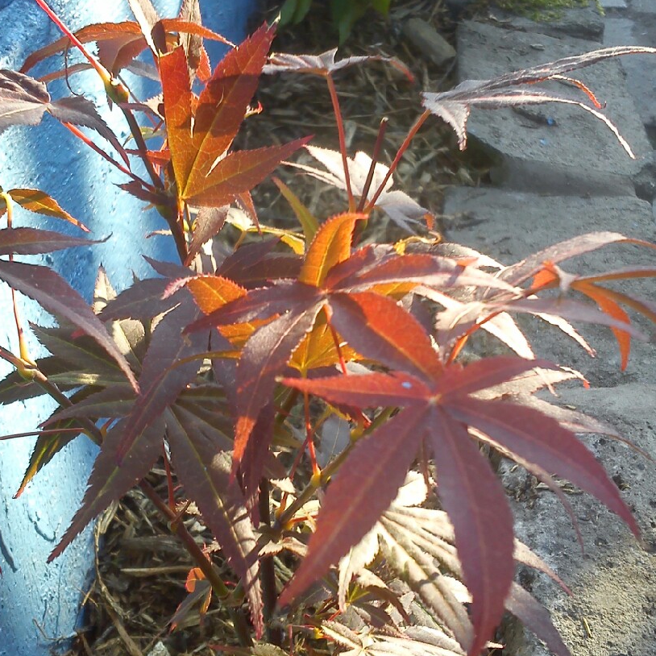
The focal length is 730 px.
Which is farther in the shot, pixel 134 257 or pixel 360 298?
pixel 134 257

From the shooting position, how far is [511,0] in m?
2.83

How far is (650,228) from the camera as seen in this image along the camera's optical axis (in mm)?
1942

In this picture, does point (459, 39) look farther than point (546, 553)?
Yes

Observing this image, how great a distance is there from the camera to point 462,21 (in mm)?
2720

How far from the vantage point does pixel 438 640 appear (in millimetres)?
839

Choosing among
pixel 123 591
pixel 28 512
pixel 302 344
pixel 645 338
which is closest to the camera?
pixel 645 338

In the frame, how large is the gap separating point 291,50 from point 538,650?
201 centimetres

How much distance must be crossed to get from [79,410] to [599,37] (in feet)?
8.75

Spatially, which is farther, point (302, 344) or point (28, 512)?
point (28, 512)

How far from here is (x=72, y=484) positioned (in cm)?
116

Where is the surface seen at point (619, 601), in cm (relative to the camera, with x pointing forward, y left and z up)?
(105, -42, -39)

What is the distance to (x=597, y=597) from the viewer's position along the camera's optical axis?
106 cm

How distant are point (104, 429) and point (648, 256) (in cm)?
156

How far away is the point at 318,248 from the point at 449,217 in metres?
1.61

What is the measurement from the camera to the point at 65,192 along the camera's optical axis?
3.57 feet

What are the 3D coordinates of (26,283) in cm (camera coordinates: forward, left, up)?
(53, 22, 3)

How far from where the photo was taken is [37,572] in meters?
1.04

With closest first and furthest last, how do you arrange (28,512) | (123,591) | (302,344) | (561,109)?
(302,344), (28,512), (123,591), (561,109)

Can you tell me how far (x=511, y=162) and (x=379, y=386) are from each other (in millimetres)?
1914

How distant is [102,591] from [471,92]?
3.22 feet

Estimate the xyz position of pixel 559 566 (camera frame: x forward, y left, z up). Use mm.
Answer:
(1100, -346, -355)

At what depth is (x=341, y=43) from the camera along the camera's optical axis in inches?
90.3
